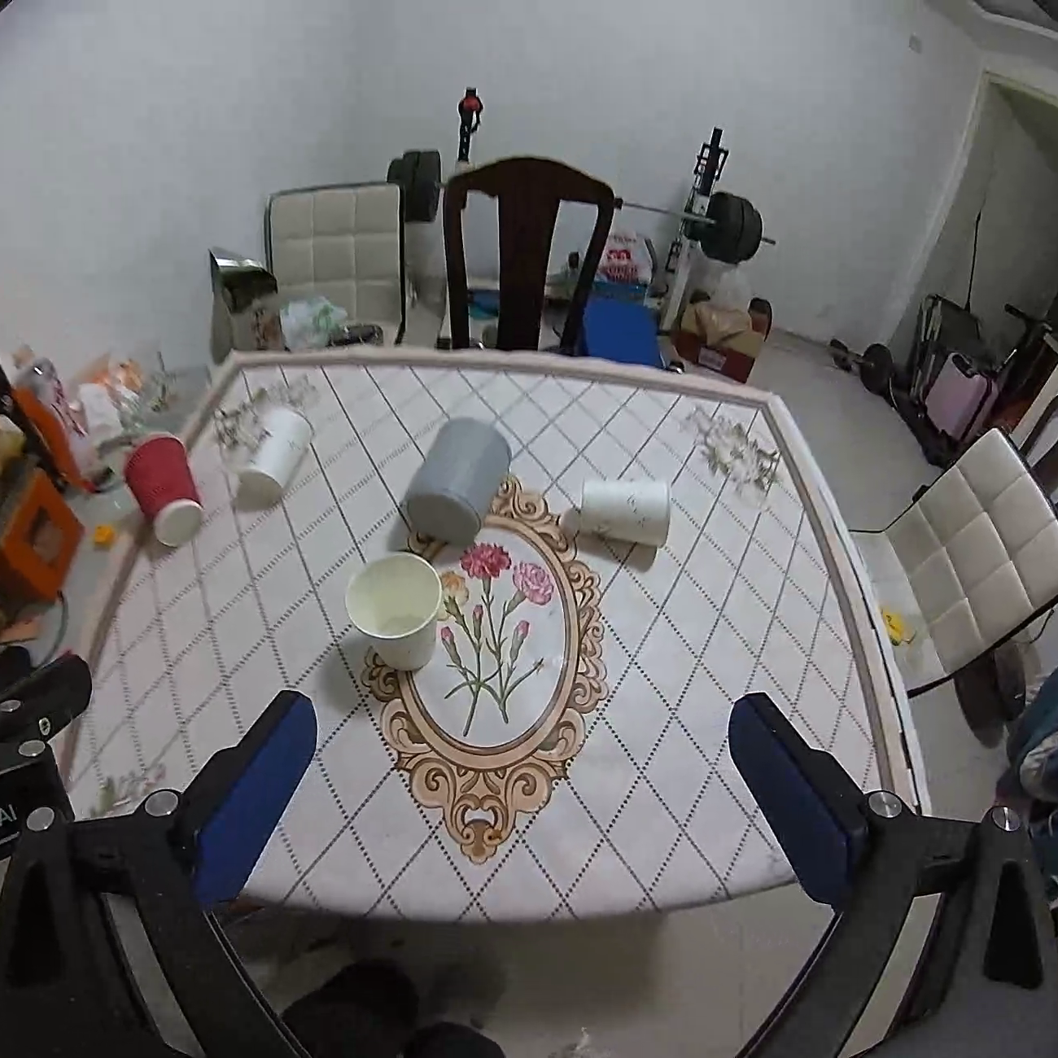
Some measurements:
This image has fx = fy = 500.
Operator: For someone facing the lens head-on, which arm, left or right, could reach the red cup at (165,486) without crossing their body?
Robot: right
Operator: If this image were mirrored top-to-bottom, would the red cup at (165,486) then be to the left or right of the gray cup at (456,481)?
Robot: left
